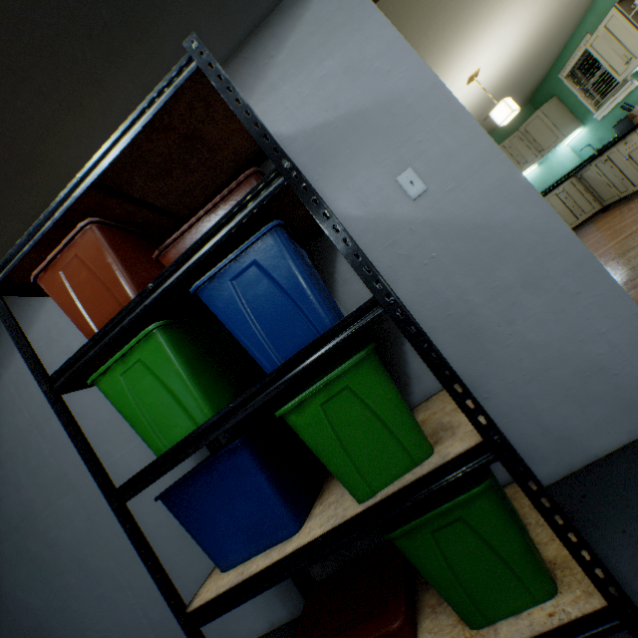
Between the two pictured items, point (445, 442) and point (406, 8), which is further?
point (406, 8)

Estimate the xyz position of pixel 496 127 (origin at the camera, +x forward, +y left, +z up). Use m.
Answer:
(6.30, -3.51, 3.79)

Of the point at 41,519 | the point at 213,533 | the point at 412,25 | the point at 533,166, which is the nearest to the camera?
the point at 213,533

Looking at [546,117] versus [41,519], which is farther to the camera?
[546,117]

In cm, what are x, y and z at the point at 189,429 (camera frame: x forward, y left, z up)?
(108, 44, -37)

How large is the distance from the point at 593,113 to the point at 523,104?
1342 millimetres

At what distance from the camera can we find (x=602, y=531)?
103cm

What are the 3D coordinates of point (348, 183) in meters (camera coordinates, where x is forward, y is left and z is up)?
(1.49, -0.14, 0.63)

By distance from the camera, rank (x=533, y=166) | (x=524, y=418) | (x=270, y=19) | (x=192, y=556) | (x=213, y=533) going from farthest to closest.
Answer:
(x=533, y=166)
(x=192, y=556)
(x=270, y=19)
(x=524, y=418)
(x=213, y=533)

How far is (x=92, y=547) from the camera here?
1928mm

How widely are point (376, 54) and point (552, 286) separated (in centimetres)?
128

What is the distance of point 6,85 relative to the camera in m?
1.18

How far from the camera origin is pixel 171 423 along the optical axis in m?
1.09

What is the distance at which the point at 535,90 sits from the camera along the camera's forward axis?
5832 mm

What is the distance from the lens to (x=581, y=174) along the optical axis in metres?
5.46

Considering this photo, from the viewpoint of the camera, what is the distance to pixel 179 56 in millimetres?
1457

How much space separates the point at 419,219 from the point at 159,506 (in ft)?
6.75

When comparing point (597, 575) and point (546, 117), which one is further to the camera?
point (546, 117)

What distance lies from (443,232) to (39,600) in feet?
10.7

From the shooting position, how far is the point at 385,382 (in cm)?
94

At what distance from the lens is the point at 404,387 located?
1.46 m

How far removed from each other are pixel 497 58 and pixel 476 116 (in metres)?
1.26

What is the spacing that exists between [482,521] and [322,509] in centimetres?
50
